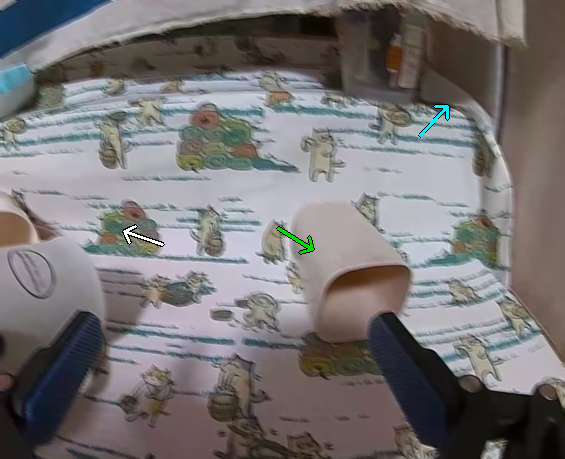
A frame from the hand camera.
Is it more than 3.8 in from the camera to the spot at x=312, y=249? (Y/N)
Y
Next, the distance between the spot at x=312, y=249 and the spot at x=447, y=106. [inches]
8.8
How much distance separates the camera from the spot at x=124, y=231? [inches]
12.4
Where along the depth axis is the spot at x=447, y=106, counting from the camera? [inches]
11.7
